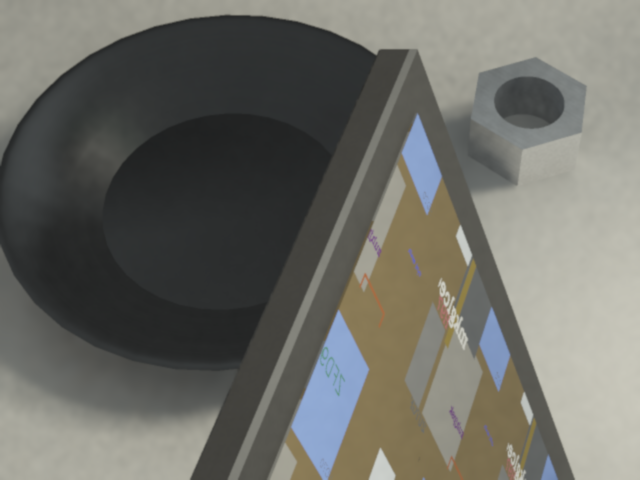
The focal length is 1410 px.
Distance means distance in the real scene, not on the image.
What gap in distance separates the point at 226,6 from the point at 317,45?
2.28 inches

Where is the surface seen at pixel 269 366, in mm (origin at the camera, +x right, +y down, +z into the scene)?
(-8, 20, 224)

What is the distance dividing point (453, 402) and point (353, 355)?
51 mm

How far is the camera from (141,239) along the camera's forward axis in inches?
19.16

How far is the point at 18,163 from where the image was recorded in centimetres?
48.8

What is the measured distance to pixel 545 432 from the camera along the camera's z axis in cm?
34.8

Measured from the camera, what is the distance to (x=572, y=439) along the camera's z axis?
1.446ft

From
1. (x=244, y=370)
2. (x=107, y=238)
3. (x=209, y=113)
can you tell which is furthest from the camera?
(x=209, y=113)

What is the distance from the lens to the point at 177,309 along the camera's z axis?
0.467 m

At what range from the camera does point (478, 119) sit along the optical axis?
493 millimetres

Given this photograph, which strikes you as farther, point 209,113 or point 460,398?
point 209,113

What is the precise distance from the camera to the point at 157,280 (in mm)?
476

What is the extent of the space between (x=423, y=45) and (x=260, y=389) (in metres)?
0.340

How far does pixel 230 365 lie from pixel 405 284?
17.9 centimetres

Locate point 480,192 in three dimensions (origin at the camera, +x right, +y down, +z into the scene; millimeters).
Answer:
(57, -17, 500)

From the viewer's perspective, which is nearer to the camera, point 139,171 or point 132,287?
point 132,287

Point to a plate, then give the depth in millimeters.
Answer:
[175, 182], 501 millimeters

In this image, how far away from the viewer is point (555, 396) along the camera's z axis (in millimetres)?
450
